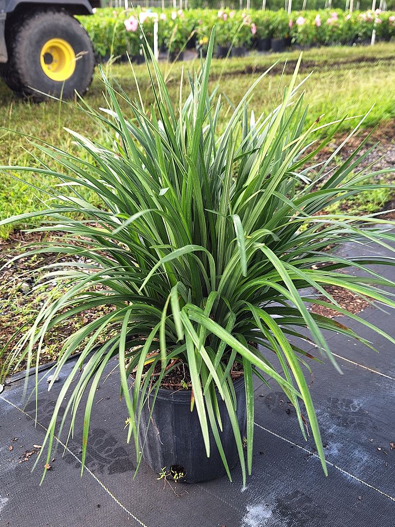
the pot rim located at x=187, y=393 range from camera	6.6 feet
the black plastic nursery pot located at x=187, y=436-to-yellow wheel hub located at x=58, y=59 depth gap	8.1 feet
depth of pixel x=170, y=382	6.9 feet
pixel x=6, y=429 z distance from camera	7.5 feet
pixel x=392, y=404 distance from lens	7.6 feet
lens-to-pixel x=4, y=339 distance	8.6 feet
d(pixel x=392, y=404, the pot rim located at x=187, y=393)	2.4 feet
